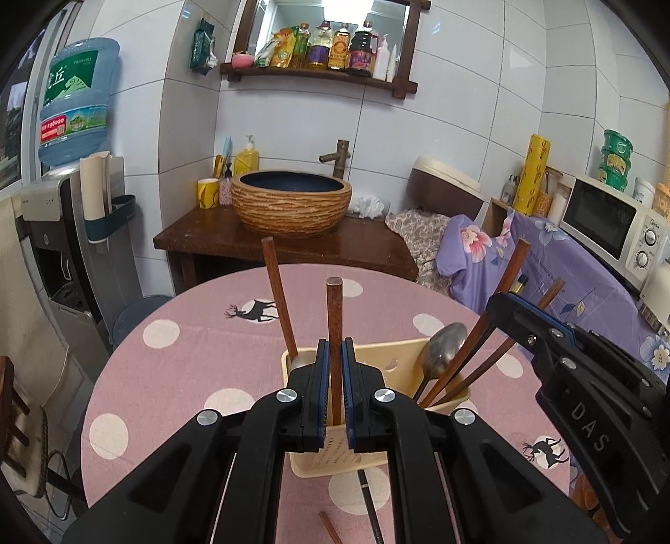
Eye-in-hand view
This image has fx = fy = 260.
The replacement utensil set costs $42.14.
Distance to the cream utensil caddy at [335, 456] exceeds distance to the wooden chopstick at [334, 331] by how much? 7.1 centimetres
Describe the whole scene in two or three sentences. A round table with a pink, white-dotted cover stands in a white-tiled room, with a cream container of brown sticks and a metal spoon on it. Behind it are a round basin on a dark wooden counter, a mirror with a shelf of bottles, and a water dispenser on the left. A white microwave sits on a purple floral cloth on the right.
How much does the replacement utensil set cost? The replacement utensil set costs $42.14.
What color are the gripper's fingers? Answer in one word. Black
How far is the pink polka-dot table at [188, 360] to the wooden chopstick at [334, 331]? 31.8 centimetres
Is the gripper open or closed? The gripper is slightly open, with a narrow gap between its fingers.
